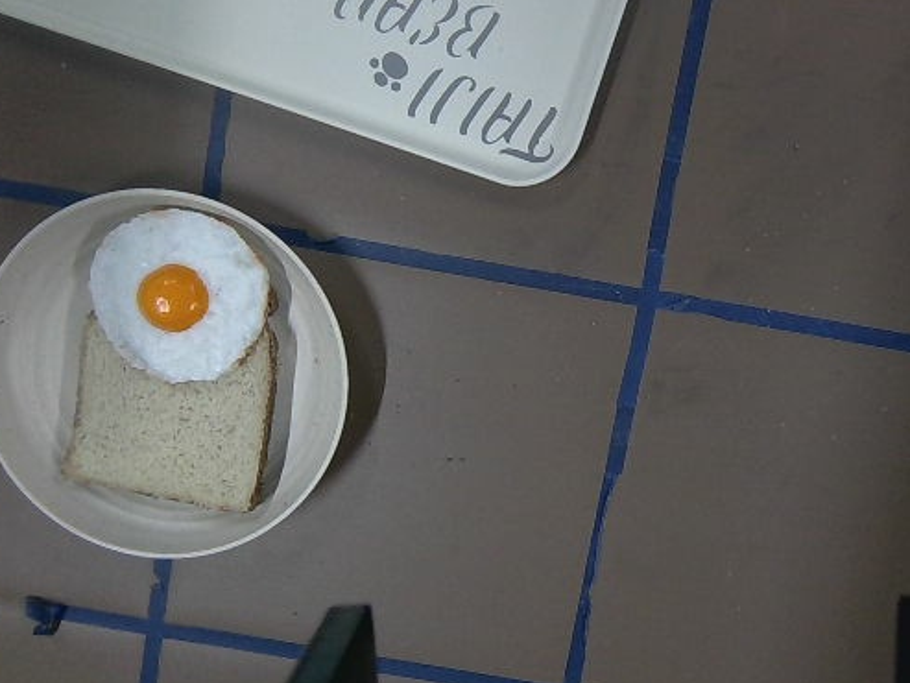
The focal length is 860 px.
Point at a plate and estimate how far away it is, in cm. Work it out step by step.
Location: (35, 309)
Edges: (160, 191), (160, 556)
Size in the image = 556 − 191 = 365 px
True size ≈ 19.7 cm
Distance = focal length × true size / size in the image = 860 × 19.7 / 365 = 46.4 cm
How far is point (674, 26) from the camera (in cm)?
45.6
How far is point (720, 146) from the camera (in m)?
0.46
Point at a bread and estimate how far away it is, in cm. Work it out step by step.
Location: (187, 443)
Edges: (78, 391), (269, 421)
Size in the image = √((269 − 78)² + (421 − 391)²) = 193 px
True size ≈ 10.4 cm
Distance = focal length × true size / size in the image = 860 × 10.4 / 193 = 46.3 cm
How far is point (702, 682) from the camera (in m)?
0.50
